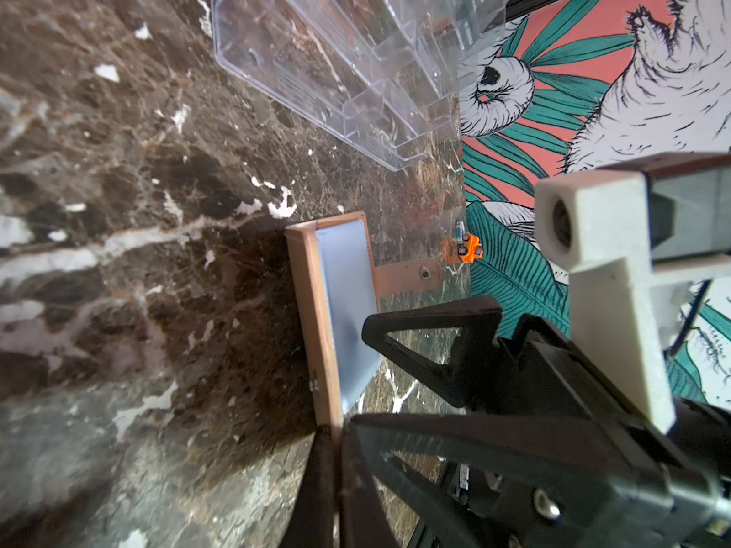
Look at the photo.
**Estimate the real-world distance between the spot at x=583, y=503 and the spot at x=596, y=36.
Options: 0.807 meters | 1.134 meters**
0.807 meters

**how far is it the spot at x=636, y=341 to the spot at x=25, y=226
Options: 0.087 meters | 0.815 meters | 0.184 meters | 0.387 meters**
0.184 meters

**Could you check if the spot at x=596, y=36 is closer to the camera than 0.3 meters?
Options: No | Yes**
No

